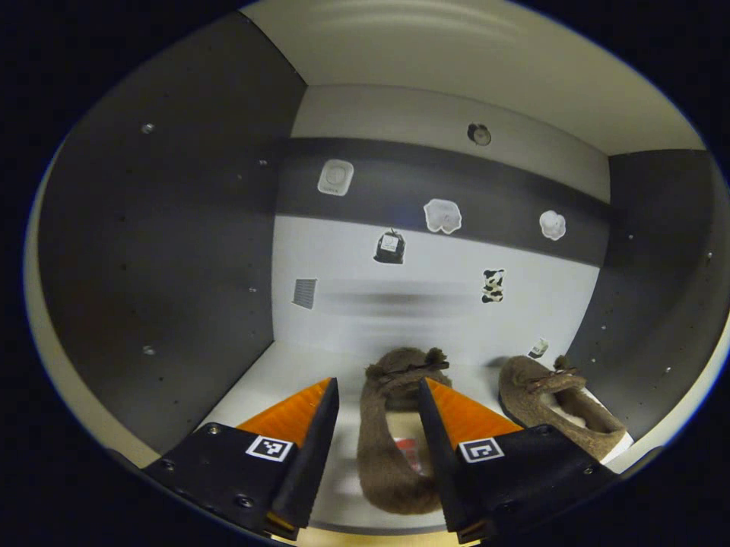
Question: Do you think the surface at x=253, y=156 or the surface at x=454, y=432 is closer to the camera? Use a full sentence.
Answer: In this photo, of the surface at x=253, y=156 and the surface at x=454, y=432, the one closer to the camera is the surface at x=454, y=432.

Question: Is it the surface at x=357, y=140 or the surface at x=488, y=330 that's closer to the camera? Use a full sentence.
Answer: For the surface at x=357, y=140 versus the surface at x=488, y=330, closer to the camera is the surface at x=357, y=140.

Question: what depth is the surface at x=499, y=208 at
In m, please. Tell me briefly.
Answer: The scene depth at the surface at x=499, y=208 is 0.251 meters.

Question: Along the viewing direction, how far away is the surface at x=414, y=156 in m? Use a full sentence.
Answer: From where the picture was taken, the surface at x=414, y=156 is about 0.244 meters away.

